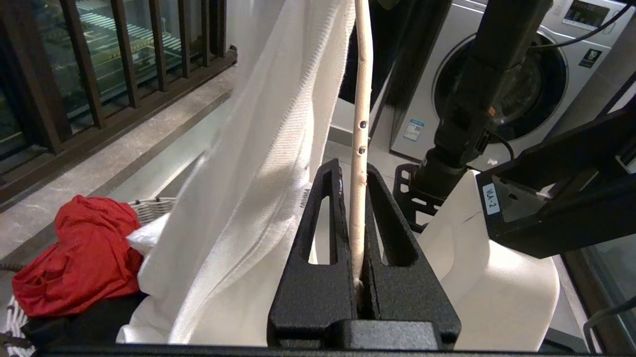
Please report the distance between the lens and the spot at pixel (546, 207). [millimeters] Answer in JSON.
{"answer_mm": 239}

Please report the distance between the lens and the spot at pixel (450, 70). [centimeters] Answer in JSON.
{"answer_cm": 127.7}

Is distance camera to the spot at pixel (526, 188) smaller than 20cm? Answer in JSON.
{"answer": false}

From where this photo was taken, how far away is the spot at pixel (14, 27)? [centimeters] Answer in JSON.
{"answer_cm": 56.9}

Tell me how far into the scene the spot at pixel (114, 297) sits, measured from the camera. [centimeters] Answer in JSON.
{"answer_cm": 49.6}

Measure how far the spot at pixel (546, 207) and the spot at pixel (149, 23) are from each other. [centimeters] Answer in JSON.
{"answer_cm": 104.4}

